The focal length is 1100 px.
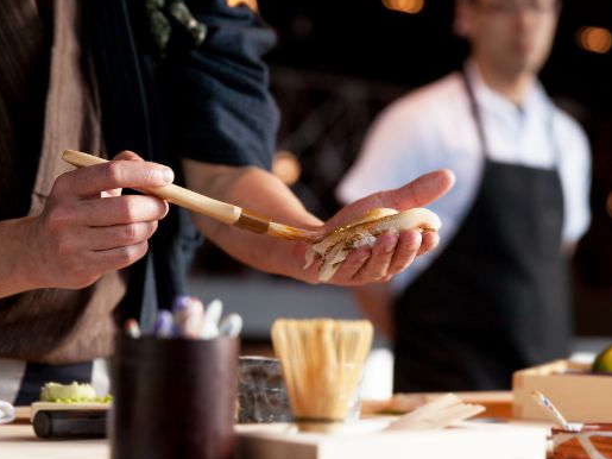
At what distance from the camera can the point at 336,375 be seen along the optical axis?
0.85 m

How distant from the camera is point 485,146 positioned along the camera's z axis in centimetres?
308

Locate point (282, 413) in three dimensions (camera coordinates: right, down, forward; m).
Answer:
(-0.02, 0.19, 1.11)

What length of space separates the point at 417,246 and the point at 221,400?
494mm

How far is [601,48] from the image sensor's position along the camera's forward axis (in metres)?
8.03

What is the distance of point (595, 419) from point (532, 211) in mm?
1709

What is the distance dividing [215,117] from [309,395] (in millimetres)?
920

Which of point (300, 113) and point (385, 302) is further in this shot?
point (300, 113)

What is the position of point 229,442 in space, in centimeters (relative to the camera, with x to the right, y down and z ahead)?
(-5, 15, 78)

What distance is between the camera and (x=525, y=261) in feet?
9.90

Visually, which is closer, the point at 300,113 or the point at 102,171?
the point at 102,171

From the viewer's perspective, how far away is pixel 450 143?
305cm

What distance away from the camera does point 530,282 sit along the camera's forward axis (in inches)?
117

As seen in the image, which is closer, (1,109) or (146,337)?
(146,337)

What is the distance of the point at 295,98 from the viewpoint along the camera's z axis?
7.97 m

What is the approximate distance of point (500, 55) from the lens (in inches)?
124

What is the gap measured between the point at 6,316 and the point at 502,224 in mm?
1769

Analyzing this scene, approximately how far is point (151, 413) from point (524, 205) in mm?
2416

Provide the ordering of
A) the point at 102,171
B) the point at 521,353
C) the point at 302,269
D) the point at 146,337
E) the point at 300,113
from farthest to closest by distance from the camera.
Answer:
the point at 300,113
the point at 521,353
the point at 302,269
the point at 102,171
the point at 146,337

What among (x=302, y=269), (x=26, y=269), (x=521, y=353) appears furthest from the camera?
(x=521, y=353)

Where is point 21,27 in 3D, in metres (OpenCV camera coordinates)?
(-0.40, -0.29, 1.59)

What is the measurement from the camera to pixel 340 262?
50.5 inches

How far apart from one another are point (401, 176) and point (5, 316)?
5.42ft
